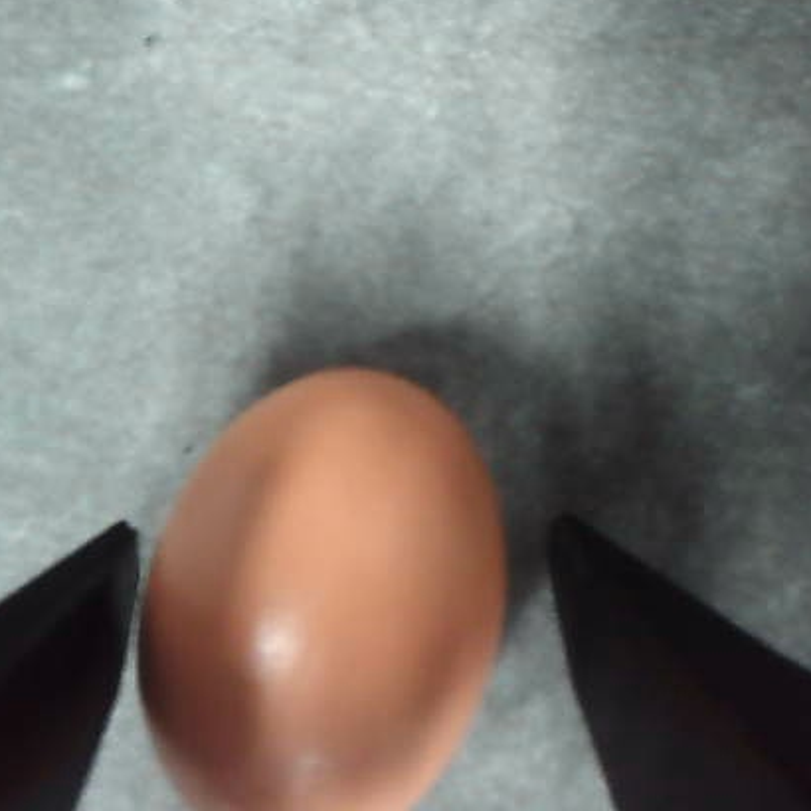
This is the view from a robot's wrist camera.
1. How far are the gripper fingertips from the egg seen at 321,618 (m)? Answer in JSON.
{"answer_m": 0.029}
